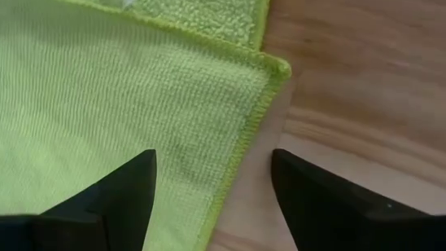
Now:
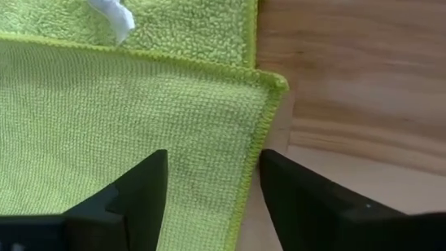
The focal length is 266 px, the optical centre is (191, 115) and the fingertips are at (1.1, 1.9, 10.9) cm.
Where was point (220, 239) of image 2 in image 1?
[202, 214]
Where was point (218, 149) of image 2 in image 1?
[211, 126]
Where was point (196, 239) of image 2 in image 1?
[178, 212]
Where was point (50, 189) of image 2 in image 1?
[41, 144]
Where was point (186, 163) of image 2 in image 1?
[178, 137]
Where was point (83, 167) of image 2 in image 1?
[76, 127]
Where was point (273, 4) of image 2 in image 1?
out of view
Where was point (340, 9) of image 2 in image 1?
[356, 0]
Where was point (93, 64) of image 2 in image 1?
[96, 25]
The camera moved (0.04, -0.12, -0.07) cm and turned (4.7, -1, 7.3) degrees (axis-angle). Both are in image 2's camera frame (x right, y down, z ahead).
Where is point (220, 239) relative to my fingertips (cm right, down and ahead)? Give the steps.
Same point in image 1: (202, 214)
Lens distortion: small
Without the rotation = (202, 214) rotated by (-4.7, 1, -7.3) degrees = (221, 237)
Shift in y = 237 - 239 = -2 px, too small to triangulate
Estimated depth ≈ 11.7 cm
Right of the camera = (x - centre x) · depth / focal length = (220 - 191) · 11.7 / 266 = 1.3 cm
Down from the camera = (y - centre y) · depth / focal length = (239 - 115) · 11.7 / 266 = 5.5 cm
From the fingertips = (right, down, depth) - fingertips = (1.3, 5.5, 11.7) - (1.1, 1.9, 10.9) = (0.2, 3.6, 0.8) cm
Between the fingers? no
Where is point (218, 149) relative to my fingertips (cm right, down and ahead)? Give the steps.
Same point in image 1: (211, 126)
Lens distortion: small
Without the rotation = (211, 126) rotated by (-4.7, 1, -7.3) degrees = (218, 145)
Shift in y = 145 - 149 = -4 px, too small to triangulate
Estimated depth ≈ 11.1 cm
Right of the camera = (x - centre x) · depth / focal length = (218 - 191) · 11.1 / 266 = 1.1 cm
Down from the camera = (y - centre y) · depth / focal length = (149 - 115) · 11.1 / 266 = 1.4 cm
From the fingertips = (right, down, depth) - fingertips = (1.1, 1.4, 11.1) - (1.1, 1.9, 10.9) = (0.0, -0.5, 0.2) cm
Between the fingers? yes
